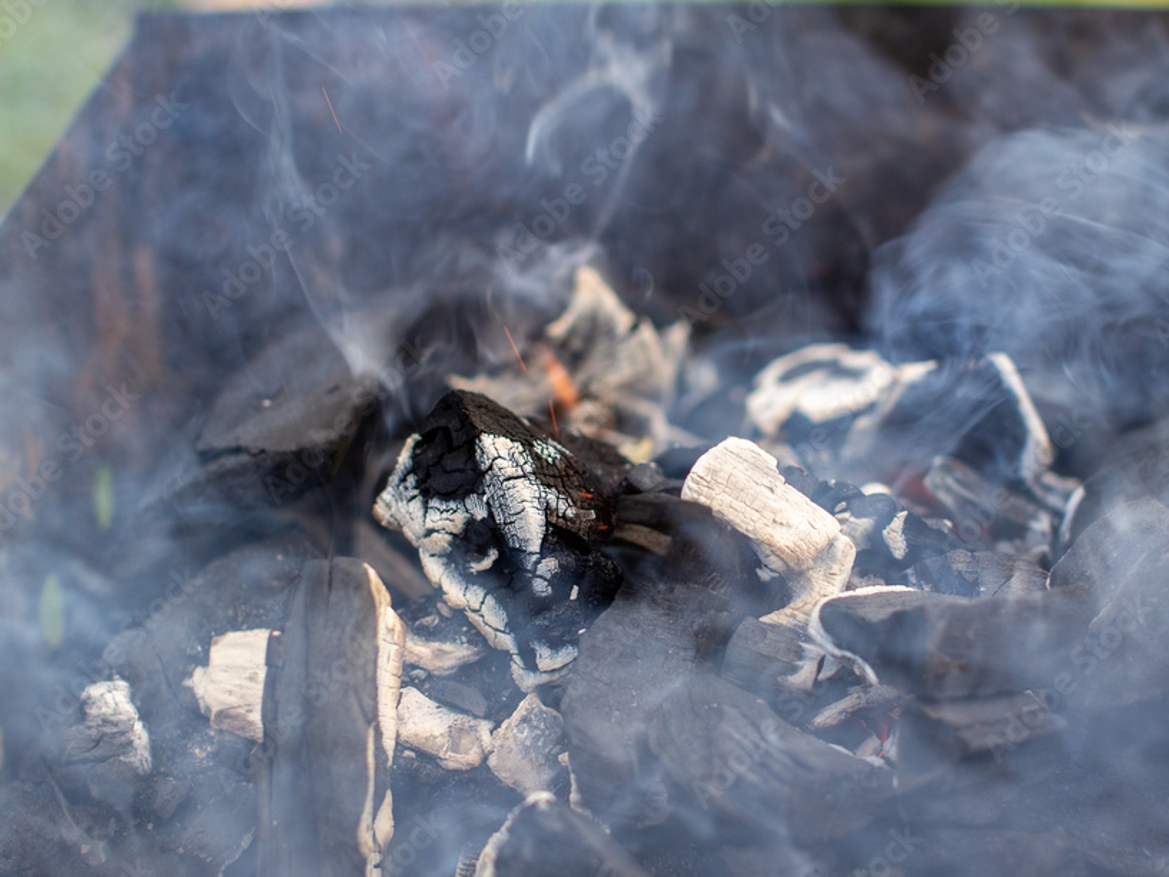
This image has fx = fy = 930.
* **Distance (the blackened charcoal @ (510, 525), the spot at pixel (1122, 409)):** 18.9 centimeters
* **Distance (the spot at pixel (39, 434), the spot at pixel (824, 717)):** 21.2 centimeters
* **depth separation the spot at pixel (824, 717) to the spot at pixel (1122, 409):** 7.8 centimeters
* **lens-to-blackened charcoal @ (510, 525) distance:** 20.9 centimeters
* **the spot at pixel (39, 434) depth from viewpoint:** 24.3 centimeters
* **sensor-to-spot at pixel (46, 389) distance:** 24.5 centimeters
